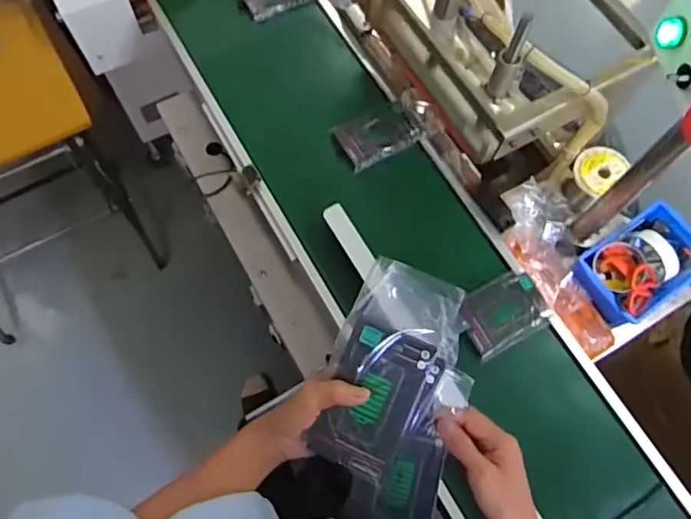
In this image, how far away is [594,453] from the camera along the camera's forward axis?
77.3cm

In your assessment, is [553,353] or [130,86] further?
[130,86]

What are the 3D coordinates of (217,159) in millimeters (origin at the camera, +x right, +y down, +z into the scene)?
(-229, -180, 951)

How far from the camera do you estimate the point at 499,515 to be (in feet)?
1.507

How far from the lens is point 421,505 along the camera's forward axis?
507mm

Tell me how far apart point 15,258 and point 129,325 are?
357mm

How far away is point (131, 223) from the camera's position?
1.528 meters

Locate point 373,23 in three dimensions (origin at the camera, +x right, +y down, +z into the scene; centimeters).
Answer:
(4.7, -39.3, 88.3)

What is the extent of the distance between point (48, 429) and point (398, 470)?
4.549ft

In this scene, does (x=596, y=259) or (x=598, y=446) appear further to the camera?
(x=596, y=259)

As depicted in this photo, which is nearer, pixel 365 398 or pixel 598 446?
pixel 365 398

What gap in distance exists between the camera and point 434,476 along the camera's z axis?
50.6cm

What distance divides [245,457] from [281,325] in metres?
0.365

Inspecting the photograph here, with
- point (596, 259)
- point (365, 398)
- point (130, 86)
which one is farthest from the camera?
point (130, 86)

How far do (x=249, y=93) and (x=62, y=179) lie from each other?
0.652 metres

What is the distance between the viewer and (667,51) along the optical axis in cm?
54.7

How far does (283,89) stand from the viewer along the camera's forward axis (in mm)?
1204

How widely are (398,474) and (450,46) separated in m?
0.550

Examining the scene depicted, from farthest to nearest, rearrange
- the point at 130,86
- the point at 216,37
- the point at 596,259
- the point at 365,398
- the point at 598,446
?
the point at 130,86, the point at 216,37, the point at 596,259, the point at 598,446, the point at 365,398

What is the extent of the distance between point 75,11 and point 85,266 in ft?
2.619

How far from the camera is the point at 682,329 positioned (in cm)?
104.0

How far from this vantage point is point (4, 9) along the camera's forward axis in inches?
39.51

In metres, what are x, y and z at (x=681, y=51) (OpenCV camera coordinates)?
(0.339, -0.210, 0.536)
